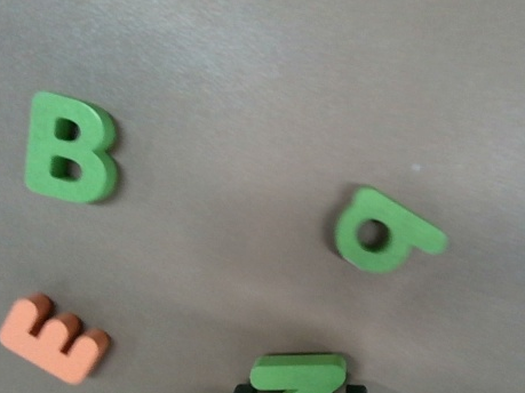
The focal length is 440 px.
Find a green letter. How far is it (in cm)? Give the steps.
Pixel: (53, 146)
Opposite edges: (68, 200), (78, 101)
Size in pixels = √((78 − 68)² + (200 − 101)²) = 100 px
Actual size ≈ 3.0 cm
Depth = focal length × actual size ÷ size in pixels = 440 × 3.0 ÷ 100 = 13.2 cm
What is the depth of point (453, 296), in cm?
15.4
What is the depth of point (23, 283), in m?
0.152
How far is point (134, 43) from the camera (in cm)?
13.2
